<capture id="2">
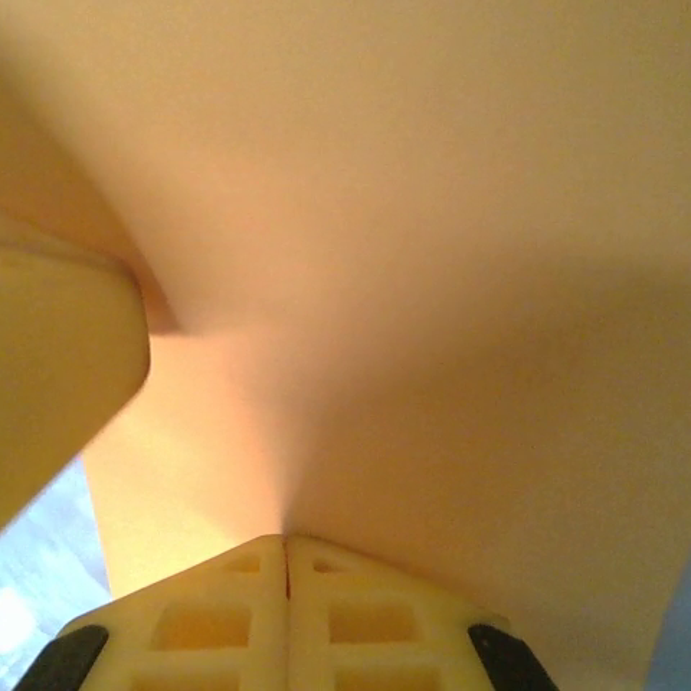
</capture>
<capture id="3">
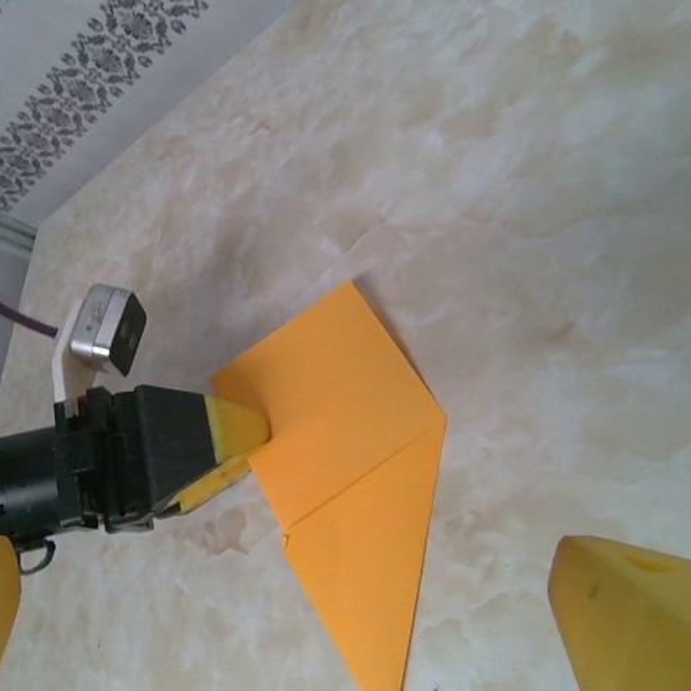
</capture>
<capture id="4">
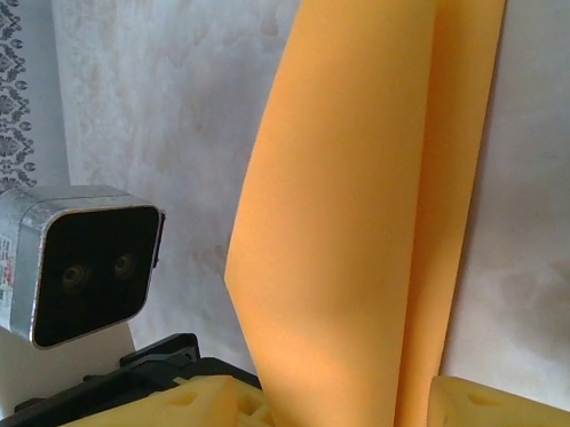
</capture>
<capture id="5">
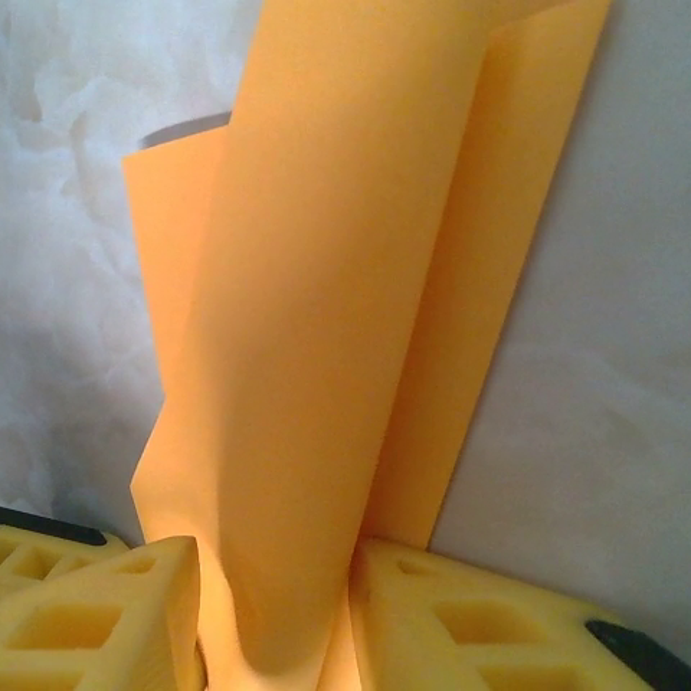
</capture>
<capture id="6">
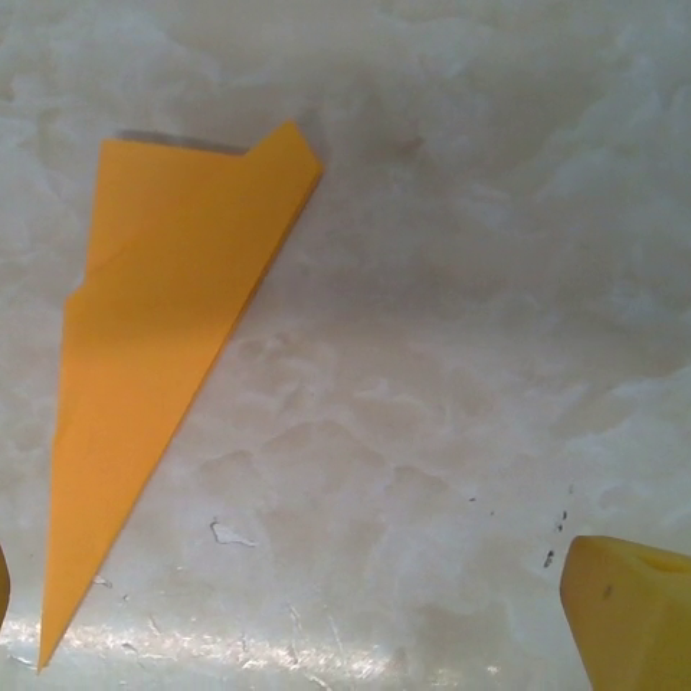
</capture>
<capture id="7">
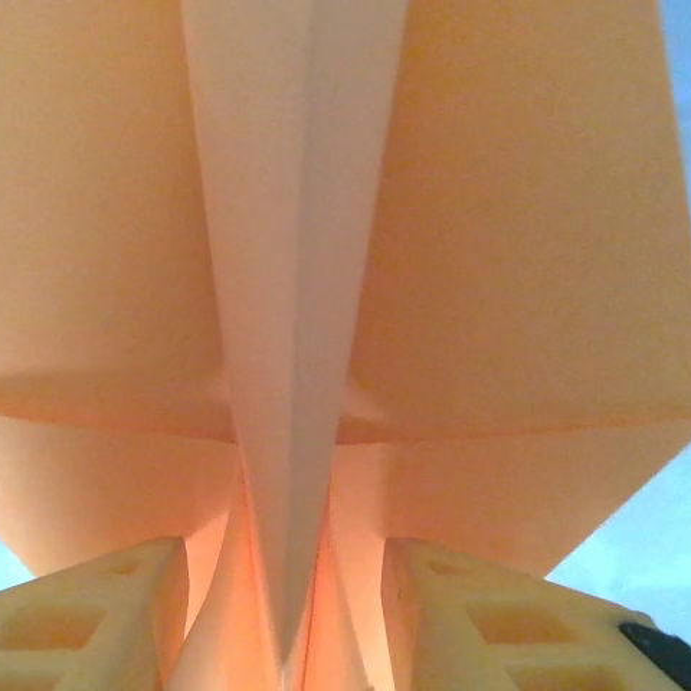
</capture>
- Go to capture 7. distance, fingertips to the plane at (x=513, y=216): 2.5 in
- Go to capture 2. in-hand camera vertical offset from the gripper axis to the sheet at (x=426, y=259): 2.1 in up
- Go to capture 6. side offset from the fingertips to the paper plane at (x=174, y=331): 1.5 in left
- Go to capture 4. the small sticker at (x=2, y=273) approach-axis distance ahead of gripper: 1.6 in
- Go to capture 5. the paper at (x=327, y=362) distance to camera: 2.9 in
